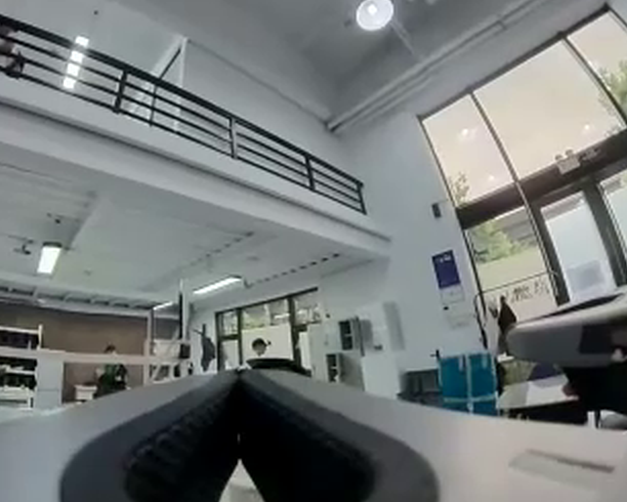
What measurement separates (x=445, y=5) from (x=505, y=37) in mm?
1123

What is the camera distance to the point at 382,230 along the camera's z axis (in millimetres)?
4726

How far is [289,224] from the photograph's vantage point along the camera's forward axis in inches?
127.43

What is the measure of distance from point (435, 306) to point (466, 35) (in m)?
4.036

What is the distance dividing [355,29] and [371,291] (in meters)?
4.468

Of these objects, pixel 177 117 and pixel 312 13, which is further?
pixel 312 13

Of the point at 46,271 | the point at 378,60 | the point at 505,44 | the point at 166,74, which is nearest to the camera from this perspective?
the point at 46,271

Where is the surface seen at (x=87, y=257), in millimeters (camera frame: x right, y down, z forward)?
(-3278, 149, 3766)

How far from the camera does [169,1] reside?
9.724ft

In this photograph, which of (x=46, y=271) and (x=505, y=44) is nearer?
(x=46, y=271)

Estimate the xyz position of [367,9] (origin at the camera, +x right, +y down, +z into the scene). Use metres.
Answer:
(0.884, -3.205, 3.547)

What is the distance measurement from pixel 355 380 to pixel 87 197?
4.132m

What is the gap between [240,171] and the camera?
9.013 ft

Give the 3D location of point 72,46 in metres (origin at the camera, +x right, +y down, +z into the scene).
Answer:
(-2.072, -1.850, 1.869)

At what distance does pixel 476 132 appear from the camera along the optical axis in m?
4.552

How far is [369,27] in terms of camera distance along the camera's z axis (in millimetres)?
3781

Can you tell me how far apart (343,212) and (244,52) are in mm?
2716

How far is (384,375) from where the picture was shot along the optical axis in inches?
161.71

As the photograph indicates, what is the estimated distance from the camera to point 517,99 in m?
4.202

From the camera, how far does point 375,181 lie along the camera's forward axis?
5.232 m

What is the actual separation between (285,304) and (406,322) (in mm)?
2787

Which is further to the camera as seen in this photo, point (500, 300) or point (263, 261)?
point (263, 261)

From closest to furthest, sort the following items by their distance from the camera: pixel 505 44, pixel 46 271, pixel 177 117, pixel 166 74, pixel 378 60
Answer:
1. pixel 177 117
2. pixel 46 271
3. pixel 166 74
4. pixel 505 44
5. pixel 378 60
